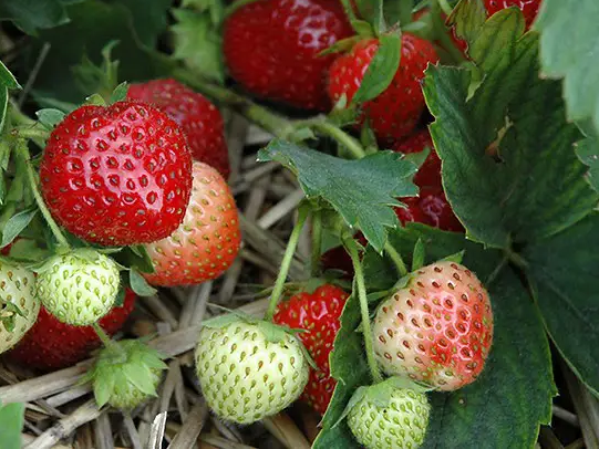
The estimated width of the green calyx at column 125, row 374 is 0.7 in.
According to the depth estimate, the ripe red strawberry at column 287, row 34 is 17.9 in from the camera.
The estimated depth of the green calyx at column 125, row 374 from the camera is 15.4 in.
